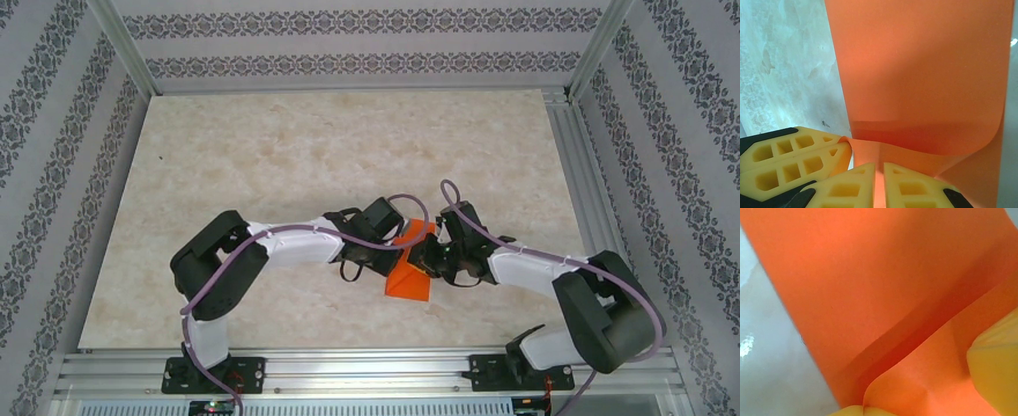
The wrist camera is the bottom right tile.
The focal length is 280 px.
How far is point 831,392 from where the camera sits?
0.320 ft

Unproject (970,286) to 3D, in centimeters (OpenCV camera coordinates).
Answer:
(3.5, -1.0, 11.1)

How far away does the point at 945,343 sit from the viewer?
106mm

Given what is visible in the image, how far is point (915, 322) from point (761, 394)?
59 millimetres

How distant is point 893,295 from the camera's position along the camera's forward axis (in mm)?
101

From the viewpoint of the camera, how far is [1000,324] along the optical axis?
0.101 m

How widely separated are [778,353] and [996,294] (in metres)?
0.086

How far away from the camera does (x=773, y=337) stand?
3.60 inches

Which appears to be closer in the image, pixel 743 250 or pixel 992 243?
pixel 743 250

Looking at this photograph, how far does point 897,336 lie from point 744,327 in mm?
52

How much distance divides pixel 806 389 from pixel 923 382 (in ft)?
0.136

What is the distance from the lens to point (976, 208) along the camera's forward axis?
0.110m

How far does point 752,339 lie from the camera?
89mm

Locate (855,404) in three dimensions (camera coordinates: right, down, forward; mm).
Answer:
(-8, 33, 98)

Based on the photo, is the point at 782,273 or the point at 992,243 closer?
the point at 782,273

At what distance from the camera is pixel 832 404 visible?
98 millimetres

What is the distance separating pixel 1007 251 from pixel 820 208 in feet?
0.245

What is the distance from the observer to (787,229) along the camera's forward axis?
0.090m

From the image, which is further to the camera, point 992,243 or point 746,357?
point 992,243

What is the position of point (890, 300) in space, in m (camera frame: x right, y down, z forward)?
(0.004, -0.004, 0.101)
